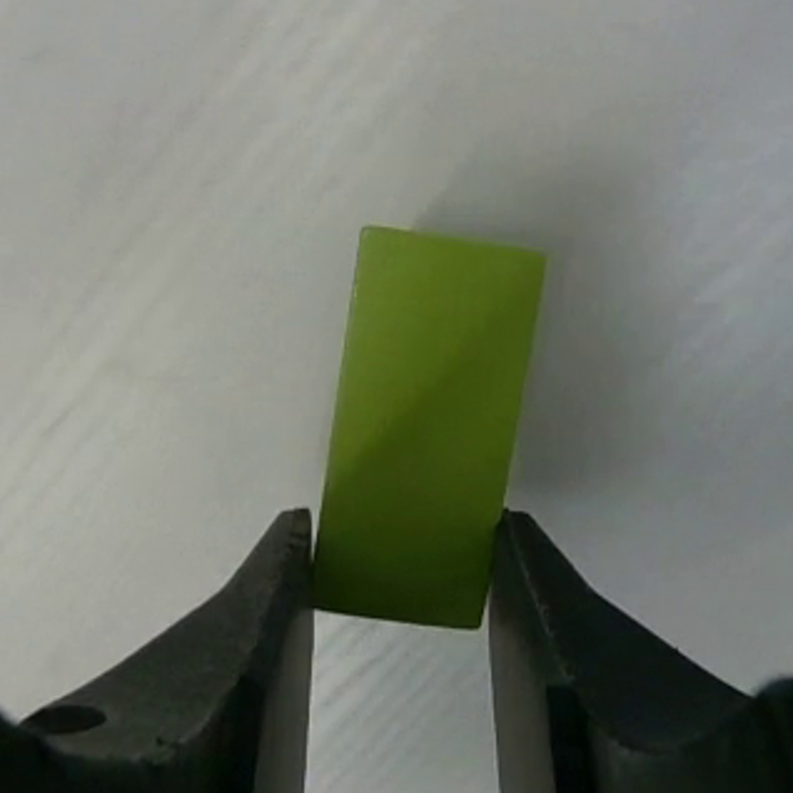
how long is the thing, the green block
0.05 m
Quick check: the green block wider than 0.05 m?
no
